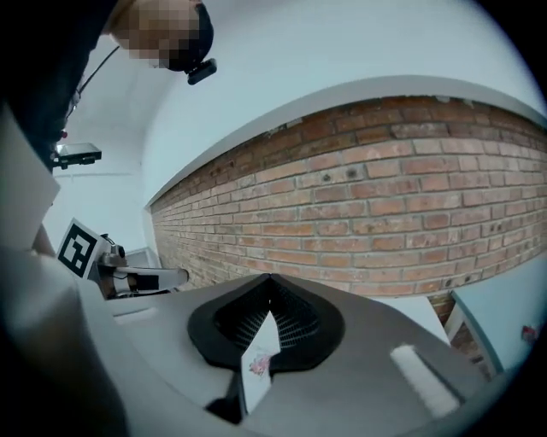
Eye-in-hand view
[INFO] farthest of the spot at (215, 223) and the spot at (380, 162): the spot at (215, 223)
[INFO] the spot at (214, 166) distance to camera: 69.1 centimeters
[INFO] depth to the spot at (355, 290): 38.6 centimeters
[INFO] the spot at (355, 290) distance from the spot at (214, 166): 91.0 centimeters
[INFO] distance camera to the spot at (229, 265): 71.6 centimeters
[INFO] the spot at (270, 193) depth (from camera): 52.1 centimeters
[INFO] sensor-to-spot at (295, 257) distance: 49.6 centimeters
